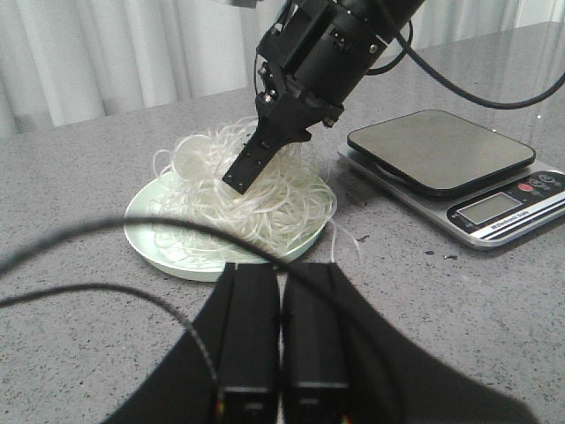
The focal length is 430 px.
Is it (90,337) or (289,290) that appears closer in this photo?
(289,290)

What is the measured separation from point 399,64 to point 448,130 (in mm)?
388

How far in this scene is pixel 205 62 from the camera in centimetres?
69.5

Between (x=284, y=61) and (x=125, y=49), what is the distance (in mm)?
437

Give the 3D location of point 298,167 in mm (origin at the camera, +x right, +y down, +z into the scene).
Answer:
(13, -21, 358)

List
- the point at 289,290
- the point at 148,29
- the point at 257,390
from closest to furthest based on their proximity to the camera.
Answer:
the point at 257,390 < the point at 289,290 < the point at 148,29

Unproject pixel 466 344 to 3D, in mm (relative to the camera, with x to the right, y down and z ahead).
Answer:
(115, 95, 275)

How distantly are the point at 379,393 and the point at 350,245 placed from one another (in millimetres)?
296

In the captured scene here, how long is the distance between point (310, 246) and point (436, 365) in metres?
0.29

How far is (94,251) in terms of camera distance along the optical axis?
37.3 cm

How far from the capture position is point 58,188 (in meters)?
0.47

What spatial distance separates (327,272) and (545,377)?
0.22 metres

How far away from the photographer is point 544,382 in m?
0.25

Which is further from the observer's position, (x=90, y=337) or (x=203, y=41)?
(x=203, y=41)

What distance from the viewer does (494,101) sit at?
62.1 centimetres

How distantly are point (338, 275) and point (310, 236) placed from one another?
242 millimetres

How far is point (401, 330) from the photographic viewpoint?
286mm

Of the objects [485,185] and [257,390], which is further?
[485,185]

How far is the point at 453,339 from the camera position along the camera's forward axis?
10.96 inches

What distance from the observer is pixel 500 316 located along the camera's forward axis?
0.958ft

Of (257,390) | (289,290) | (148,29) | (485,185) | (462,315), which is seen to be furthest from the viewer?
(148,29)

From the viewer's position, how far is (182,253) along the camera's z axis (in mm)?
358

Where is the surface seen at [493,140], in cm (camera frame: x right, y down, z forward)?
(20.8, -5.2, 43.1)
